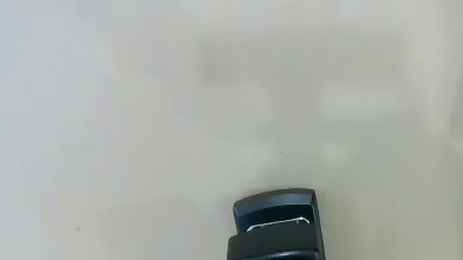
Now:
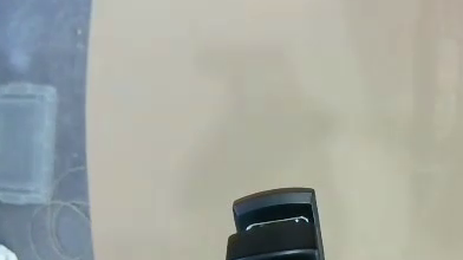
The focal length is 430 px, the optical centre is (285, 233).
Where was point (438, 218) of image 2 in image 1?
out of view
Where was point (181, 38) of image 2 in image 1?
[83, 35]
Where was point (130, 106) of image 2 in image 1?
[6, 194]
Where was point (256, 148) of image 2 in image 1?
out of view
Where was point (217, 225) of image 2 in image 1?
out of view
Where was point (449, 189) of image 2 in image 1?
out of view
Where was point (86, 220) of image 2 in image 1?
out of view
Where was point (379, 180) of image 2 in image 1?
out of view
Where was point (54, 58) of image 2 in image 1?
hidden
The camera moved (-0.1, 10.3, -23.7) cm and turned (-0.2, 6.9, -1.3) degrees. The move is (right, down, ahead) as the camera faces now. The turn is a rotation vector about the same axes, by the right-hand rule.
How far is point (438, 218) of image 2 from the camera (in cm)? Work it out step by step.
Match in image 1: out of view, so can't triangulate
Depth ≈ 44.2 cm
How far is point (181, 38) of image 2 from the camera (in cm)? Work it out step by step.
Match in image 1: (83, 35)
Lens distortion: too large to triangulate
Depth ≈ 38.1 cm
